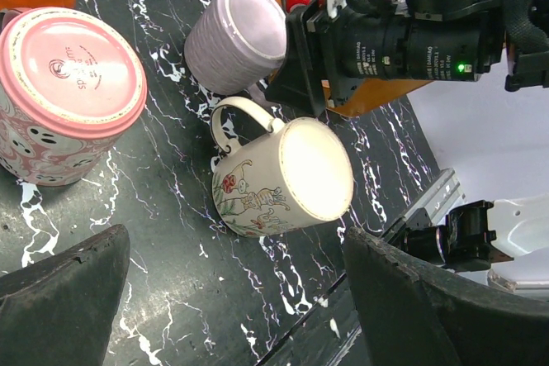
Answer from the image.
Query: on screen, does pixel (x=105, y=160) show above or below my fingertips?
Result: above
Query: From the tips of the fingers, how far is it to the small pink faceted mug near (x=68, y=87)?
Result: 14 cm
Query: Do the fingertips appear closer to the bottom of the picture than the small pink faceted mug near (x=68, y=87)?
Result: yes
